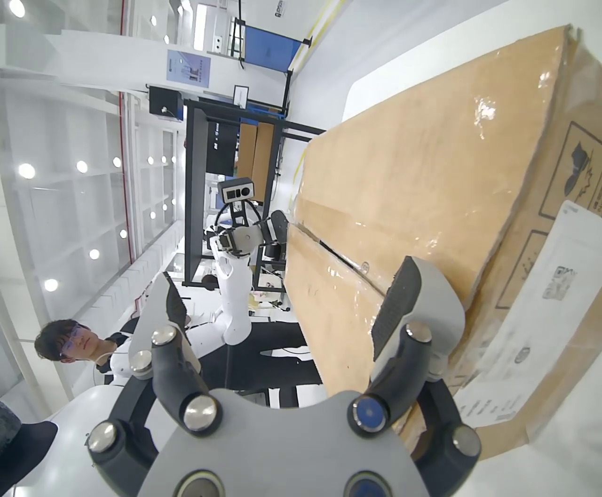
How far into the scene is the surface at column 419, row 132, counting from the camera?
11.6 centimeters
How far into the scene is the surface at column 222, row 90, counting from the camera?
329.8 centimeters
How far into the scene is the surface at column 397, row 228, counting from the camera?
13.0 centimeters
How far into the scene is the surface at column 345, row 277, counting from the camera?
18.4 centimeters
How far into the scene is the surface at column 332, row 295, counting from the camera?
20.7 centimeters
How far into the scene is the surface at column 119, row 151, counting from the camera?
459.3 centimeters
